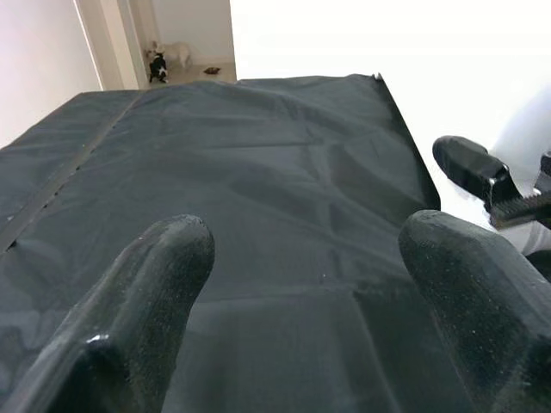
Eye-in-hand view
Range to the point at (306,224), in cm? Estimated at 30 cm.
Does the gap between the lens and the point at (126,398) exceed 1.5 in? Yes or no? Yes.
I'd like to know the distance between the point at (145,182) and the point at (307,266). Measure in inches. Approximately 7 in.
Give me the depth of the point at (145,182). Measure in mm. About 337 mm.
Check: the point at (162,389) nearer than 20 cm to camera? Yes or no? Yes.
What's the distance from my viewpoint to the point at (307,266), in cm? Close to 26 cm.
